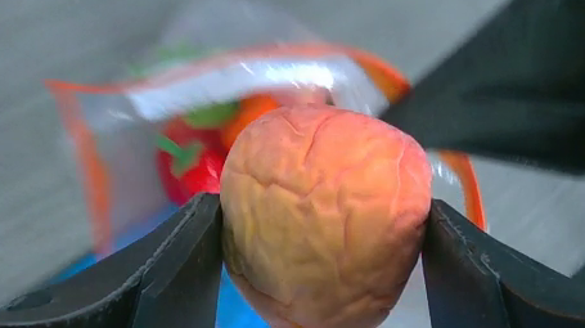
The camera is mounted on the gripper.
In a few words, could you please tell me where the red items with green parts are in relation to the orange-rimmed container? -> Inside the orange-rimmed container
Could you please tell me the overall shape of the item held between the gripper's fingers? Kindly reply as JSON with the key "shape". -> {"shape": "round"}
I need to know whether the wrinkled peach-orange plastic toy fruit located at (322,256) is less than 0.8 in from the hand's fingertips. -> No
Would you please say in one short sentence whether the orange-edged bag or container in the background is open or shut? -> The orange-edged container is open.
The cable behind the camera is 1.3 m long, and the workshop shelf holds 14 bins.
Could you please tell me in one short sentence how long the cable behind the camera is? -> The cable behind the camera is 1.3 m long.
